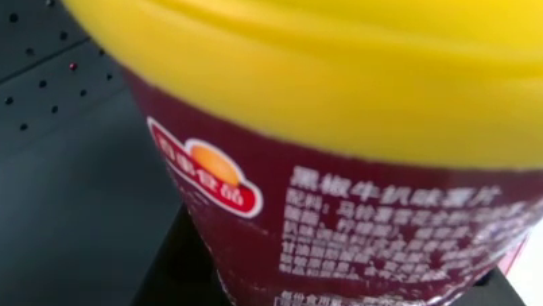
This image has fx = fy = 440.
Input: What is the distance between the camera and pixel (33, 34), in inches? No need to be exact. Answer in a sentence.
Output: Measured from the camera, pixel (33, 34) is 11 in away.
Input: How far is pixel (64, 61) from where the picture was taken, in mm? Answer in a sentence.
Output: The z-distance from the camera to pixel (64, 61) is 305 mm.
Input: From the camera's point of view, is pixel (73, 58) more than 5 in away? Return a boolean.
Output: true
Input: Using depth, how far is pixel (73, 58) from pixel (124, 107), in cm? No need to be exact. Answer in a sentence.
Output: The Euclidean distance from pixel (73, 58) to pixel (124, 107) measures 5 cm.
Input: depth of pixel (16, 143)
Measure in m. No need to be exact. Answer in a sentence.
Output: The distance from the camera to pixel (16, 143) is 0.30 m.
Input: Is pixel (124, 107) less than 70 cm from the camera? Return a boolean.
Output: true
